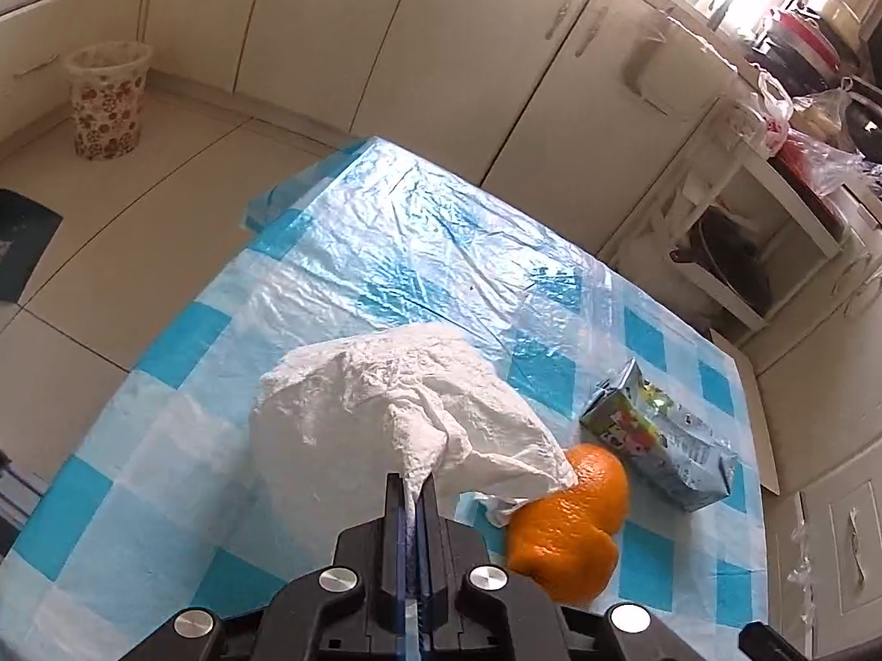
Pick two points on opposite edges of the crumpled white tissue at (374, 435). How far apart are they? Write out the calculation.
Actual size ≈ 9.9 cm
Edges: (257, 472), (517, 391)
Apparent size = √((517 - 257)² + (472 - 391)²) = 272 px
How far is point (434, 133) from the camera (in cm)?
102.8
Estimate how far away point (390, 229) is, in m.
0.34
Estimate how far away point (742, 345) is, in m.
0.93
